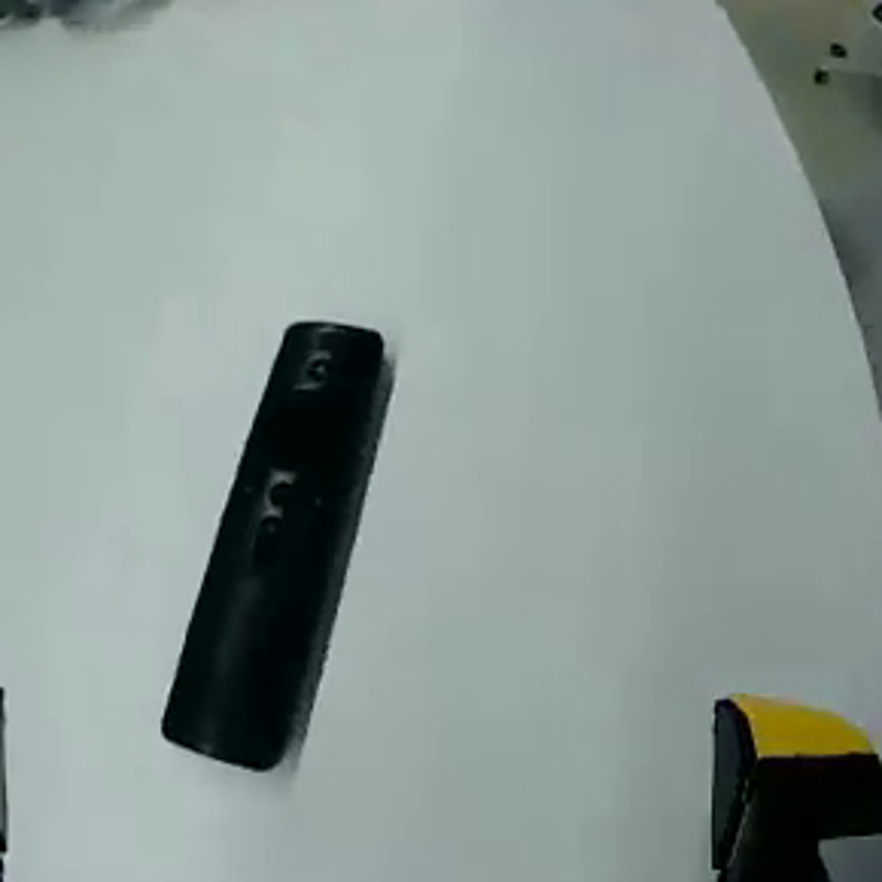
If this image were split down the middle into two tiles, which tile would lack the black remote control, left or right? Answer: right
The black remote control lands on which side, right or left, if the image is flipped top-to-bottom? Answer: left
